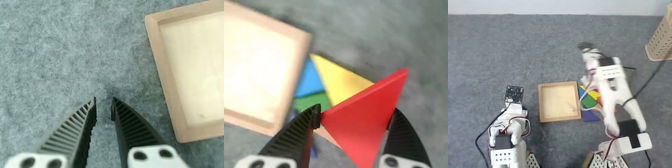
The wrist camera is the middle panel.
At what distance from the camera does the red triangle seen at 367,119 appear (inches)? about 4.6 inches
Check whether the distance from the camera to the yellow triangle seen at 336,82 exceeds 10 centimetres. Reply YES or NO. YES
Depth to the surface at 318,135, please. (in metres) about 0.192 metres
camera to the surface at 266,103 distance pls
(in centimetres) about 17.4 centimetres
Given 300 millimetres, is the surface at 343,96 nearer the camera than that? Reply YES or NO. YES
